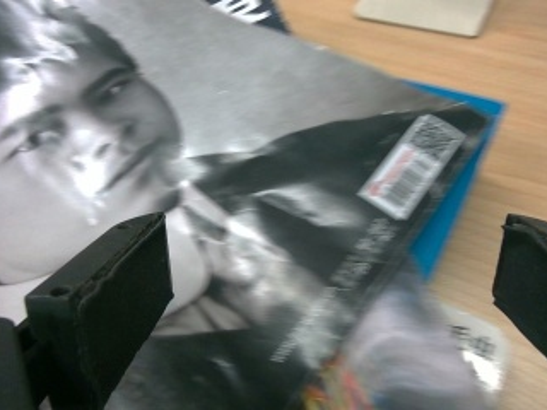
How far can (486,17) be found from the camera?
0.705ft

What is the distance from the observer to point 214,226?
12.1cm

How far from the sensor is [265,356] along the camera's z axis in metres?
0.098

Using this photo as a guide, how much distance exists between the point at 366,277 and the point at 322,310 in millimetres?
15

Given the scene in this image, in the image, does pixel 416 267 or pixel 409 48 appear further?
pixel 409 48

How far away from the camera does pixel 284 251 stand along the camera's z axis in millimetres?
110

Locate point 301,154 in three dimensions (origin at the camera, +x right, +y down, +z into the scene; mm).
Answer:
(10, -17, 125)

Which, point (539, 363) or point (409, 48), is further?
point (409, 48)

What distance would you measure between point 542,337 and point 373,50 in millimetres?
198

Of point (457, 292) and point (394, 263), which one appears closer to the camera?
point (394, 263)

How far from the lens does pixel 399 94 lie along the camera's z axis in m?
0.126

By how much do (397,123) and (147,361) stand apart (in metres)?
0.103

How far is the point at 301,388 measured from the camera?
0.092 metres

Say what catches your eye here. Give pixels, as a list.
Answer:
- cover [194,171]

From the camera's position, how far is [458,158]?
0.370ft

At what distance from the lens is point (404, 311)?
96 millimetres

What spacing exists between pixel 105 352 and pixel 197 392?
4.0 centimetres

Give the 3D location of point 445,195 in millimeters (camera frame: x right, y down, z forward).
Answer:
(57, -3, 119)
